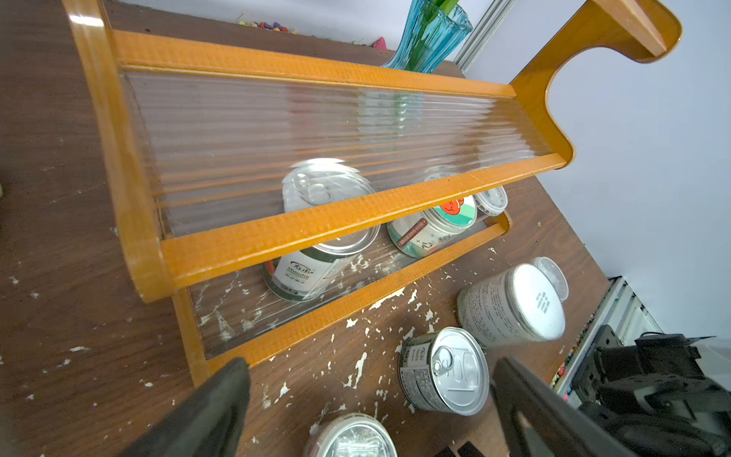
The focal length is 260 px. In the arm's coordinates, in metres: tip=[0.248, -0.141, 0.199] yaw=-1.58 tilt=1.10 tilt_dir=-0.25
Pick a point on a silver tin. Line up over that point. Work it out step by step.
Silver tin: pixel (442, 364)
Spot straight below the gripper: (282, 390)
Error right in the image ≈ 0.142 m
Error up in the image ≈ 0.020 m
Image right, in the arm's axes = (cos(yaw), sin(yaw)) = (cos(-1.58), sin(-1.58)) = (-0.009, -1.000)
Image up, in the arm's axes = (-sin(yaw), cos(yaw)) = (1.000, -0.009)
Move = error right * image right + error up * image up = 0.142 * (-0.009, -1.000) + 0.020 * (1.000, -0.009) = (0.019, -0.142) m
New position = tip + move = (0.248, -0.141) + (0.019, -0.142) = (0.267, -0.283) m
Length of the move = sqrt(0.019^2 + (-0.142)^2) = 0.143 m
Lined up before moving (within 0.02 m)? 0.143 >= 0.02, so no
